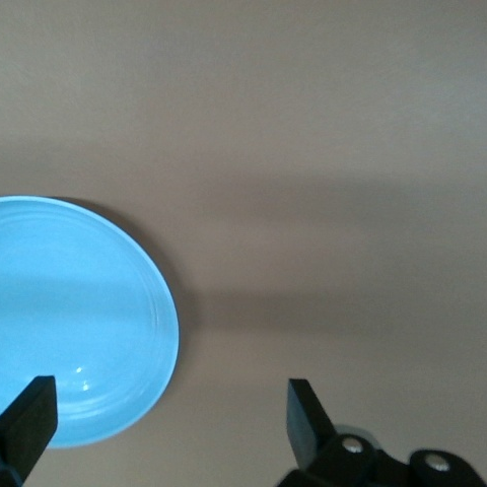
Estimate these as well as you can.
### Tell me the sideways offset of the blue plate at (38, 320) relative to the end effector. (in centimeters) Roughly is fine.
11 centimeters left

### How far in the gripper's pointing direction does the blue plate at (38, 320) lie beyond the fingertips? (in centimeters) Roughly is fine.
13 centimeters

